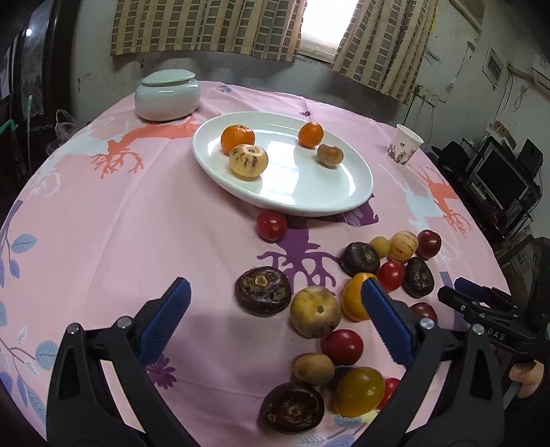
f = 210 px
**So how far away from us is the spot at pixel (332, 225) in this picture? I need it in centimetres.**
In camera coordinates, the spot at pixel (332, 225) has a depth of 23.8 cm.

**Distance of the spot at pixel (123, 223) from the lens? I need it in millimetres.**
The spot at pixel (123, 223) sits 172 mm from the camera.

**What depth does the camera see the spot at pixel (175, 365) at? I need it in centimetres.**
In camera coordinates, the spot at pixel (175, 365) has a depth of 11.0 cm.

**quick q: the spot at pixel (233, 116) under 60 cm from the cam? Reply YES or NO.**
YES

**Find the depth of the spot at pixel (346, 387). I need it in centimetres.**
Measured from the camera, the spot at pixel (346, 387) is 10.2 cm away.

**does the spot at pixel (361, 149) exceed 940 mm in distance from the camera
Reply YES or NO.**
NO

